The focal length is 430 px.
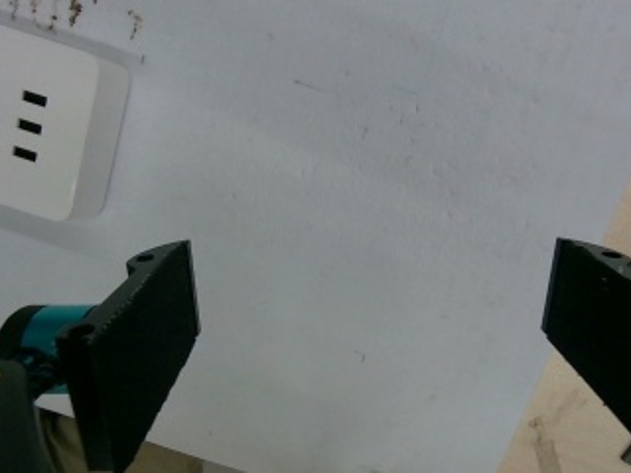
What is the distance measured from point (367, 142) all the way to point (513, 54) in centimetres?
8.6

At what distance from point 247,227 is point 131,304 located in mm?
171

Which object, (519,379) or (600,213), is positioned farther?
(519,379)

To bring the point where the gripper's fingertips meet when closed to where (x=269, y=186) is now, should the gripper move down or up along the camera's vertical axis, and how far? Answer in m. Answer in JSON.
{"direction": "up", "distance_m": 0.034}

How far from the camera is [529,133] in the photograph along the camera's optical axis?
0.22 metres

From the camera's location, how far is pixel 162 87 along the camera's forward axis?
0.23m

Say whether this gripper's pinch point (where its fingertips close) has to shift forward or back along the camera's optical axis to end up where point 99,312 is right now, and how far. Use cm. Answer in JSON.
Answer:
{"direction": "back", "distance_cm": 4.2}

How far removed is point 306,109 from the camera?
0.753 feet

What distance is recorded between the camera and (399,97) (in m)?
0.23

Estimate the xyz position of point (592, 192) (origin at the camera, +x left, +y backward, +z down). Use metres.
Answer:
(-0.149, -0.225, -0.024)

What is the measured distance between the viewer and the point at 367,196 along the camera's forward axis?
0.771 ft

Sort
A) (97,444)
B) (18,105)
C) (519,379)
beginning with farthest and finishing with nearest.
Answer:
(519,379)
(18,105)
(97,444)

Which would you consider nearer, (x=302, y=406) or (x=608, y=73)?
(x=608, y=73)

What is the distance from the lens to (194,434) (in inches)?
10.64

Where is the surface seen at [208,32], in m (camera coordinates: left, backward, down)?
(0.057, -0.226, -0.108)

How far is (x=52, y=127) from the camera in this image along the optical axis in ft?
0.70

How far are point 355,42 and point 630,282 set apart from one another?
0.611ft

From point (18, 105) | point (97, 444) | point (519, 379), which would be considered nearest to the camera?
point (97, 444)

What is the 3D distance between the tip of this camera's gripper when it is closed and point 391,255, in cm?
13.2

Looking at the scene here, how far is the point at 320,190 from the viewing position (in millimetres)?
237

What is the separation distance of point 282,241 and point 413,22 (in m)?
0.13

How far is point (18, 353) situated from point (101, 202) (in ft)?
0.63

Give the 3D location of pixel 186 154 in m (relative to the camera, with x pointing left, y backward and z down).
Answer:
(0.071, -0.239, -0.045)

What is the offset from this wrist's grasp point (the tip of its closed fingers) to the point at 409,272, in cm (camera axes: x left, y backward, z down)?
(-4.2, -12.9, 1.4)

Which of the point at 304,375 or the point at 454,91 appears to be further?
the point at 304,375

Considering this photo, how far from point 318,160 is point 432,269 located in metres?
0.09

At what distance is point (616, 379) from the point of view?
0.08 metres
